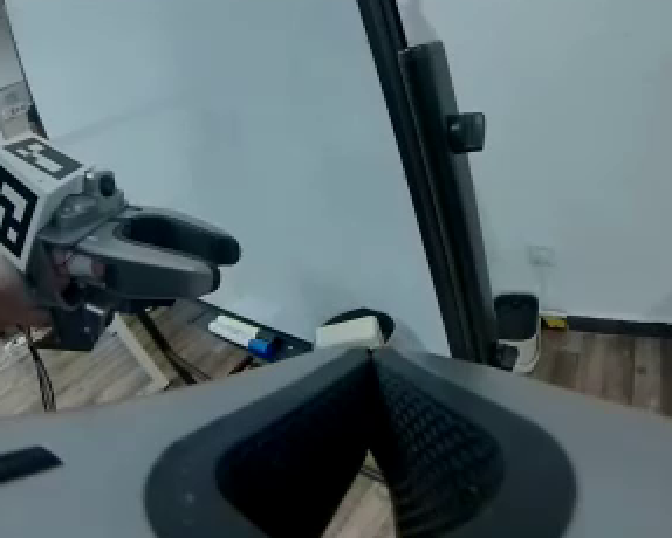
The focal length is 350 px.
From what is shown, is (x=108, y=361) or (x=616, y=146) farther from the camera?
(x=108, y=361)

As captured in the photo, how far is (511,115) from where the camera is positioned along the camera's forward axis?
0.911m

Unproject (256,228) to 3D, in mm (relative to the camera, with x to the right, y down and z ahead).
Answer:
(-89, -44, 390)

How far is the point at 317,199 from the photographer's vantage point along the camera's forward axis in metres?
0.305

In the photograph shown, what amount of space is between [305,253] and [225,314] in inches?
11.69

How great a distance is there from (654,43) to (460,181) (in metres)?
0.943

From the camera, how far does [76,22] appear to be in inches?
16.05

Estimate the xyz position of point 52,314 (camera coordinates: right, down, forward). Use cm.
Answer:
(-22.3, 4.6, 24.8)

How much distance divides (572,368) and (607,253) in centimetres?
43.5

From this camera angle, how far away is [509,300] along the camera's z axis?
1278 mm

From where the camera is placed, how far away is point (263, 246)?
0.404 meters

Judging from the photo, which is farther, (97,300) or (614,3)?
(614,3)

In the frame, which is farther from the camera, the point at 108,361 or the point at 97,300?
the point at 108,361

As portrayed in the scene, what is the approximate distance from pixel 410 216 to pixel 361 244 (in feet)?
0.204

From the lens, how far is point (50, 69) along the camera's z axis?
0.594 m

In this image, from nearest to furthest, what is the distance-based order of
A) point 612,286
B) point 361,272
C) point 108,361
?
point 361,272, point 612,286, point 108,361

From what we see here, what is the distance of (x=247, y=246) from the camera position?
429 millimetres

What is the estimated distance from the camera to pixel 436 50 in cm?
16.9

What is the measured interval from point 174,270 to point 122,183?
50.6cm

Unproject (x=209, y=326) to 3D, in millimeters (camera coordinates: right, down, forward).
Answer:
(-209, 99, 588)

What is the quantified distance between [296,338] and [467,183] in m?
0.347

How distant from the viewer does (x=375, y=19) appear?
0.175 m

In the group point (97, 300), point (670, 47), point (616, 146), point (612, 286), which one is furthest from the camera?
point (612, 286)
